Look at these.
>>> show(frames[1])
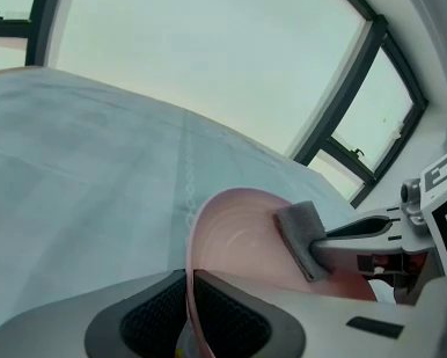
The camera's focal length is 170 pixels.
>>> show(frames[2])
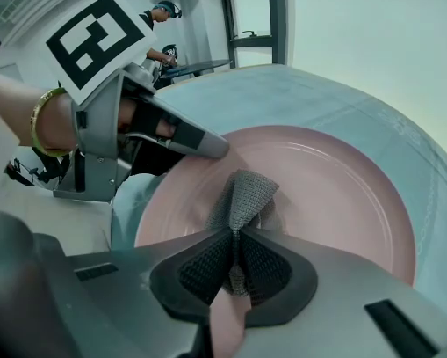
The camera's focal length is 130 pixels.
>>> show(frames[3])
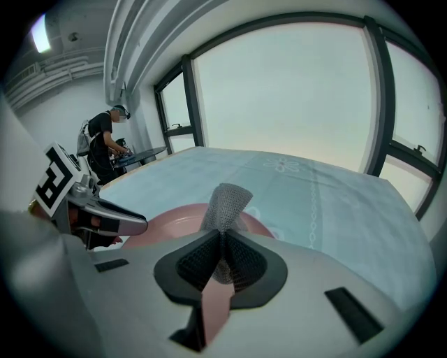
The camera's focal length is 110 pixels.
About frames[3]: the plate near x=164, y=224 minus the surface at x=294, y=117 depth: -41.2 cm
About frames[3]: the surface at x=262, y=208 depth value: 22.5 cm
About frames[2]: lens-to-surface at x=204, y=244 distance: 8.1 cm
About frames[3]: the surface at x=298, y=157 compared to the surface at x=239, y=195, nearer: the surface at x=239, y=195
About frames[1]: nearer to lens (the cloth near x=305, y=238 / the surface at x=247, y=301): the surface at x=247, y=301
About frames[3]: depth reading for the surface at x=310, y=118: 53.0 cm
